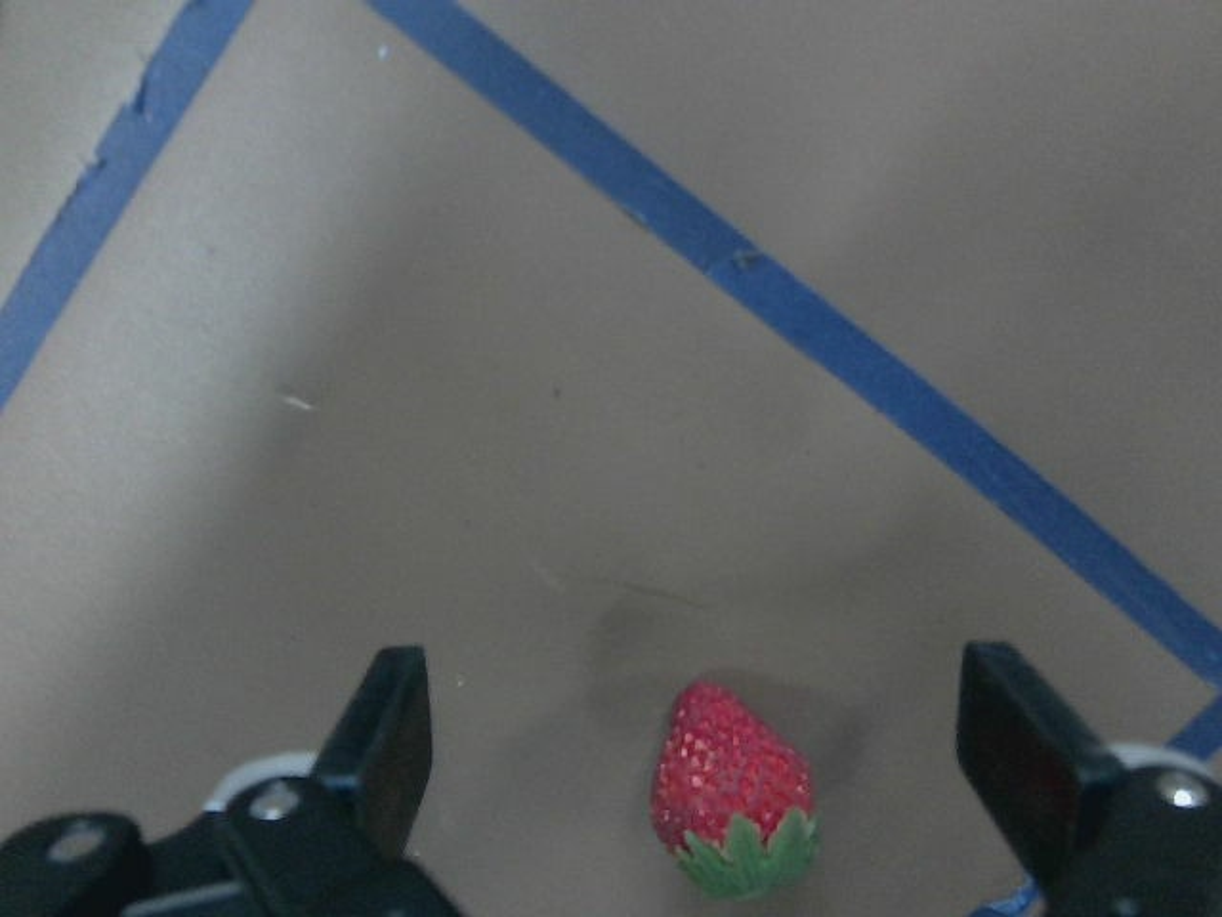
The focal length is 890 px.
the strawberry at pixel [732, 810] width across (centimeters) = 3.5
the strawberry at pixel [732, 810] observed depth (centimeters) = 16.9
